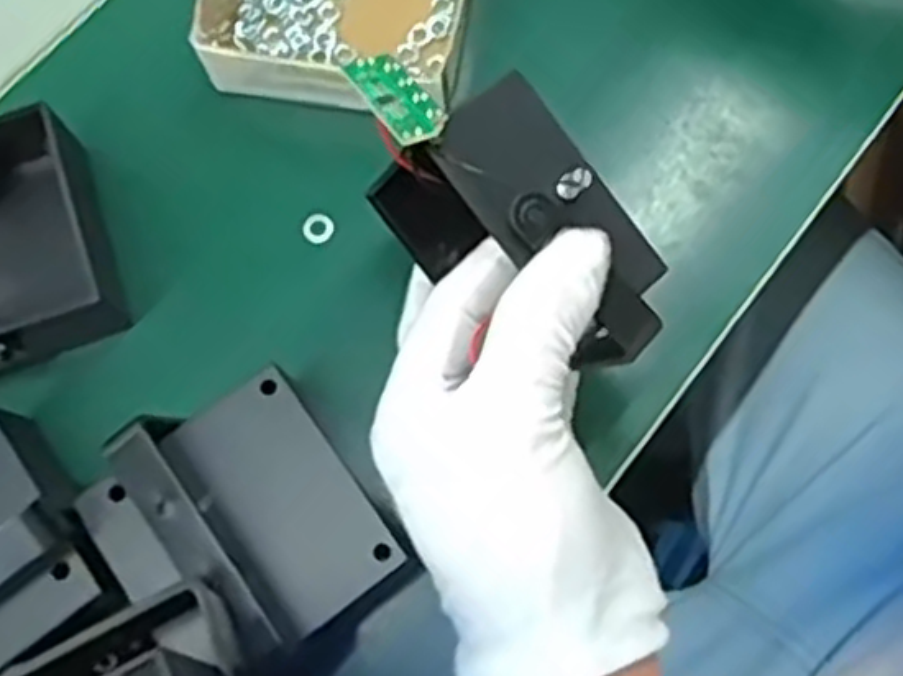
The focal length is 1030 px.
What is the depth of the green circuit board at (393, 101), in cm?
30.4
